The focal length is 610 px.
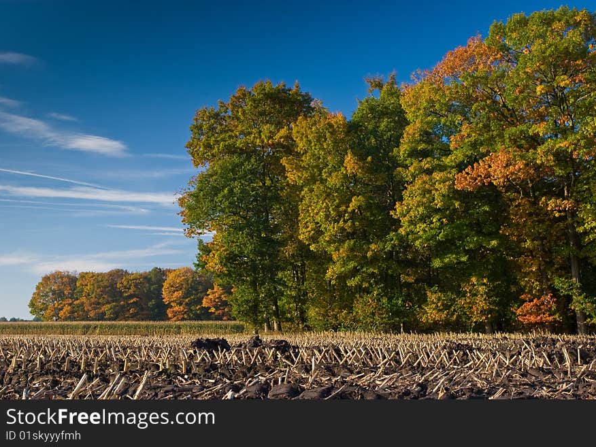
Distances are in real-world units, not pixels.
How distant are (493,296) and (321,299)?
10.3 metres

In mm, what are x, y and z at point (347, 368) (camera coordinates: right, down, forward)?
(1056, 3103, 13039)

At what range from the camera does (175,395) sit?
966 centimetres

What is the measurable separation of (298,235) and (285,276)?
2707 millimetres

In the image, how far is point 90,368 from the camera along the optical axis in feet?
44.3

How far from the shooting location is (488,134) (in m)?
28.6

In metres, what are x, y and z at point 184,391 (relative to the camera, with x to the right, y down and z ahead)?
(-1.88, 2.77, 10.03)

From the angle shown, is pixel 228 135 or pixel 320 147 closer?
pixel 320 147

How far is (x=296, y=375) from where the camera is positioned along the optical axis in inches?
455

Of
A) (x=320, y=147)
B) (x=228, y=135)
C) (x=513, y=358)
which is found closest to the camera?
(x=513, y=358)

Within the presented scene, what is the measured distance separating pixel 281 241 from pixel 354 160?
25.3 ft

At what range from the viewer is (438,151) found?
31.9 meters

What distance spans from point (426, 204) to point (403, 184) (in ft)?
19.3

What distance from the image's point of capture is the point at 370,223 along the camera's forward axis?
33781 millimetres

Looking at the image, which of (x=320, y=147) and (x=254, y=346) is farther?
(x=320, y=147)

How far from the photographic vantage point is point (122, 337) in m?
25.3

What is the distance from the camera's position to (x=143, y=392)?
9.84m

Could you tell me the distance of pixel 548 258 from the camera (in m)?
30.4

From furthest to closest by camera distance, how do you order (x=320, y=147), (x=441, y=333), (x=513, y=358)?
(x=320, y=147)
(x=441, y=333)
(x=513, y=358)

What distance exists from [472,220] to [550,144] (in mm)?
6306

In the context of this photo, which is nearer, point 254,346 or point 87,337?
point 254,346

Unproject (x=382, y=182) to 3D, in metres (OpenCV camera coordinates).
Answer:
(4.66, -2.25, 33.53)

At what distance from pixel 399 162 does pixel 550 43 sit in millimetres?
10040
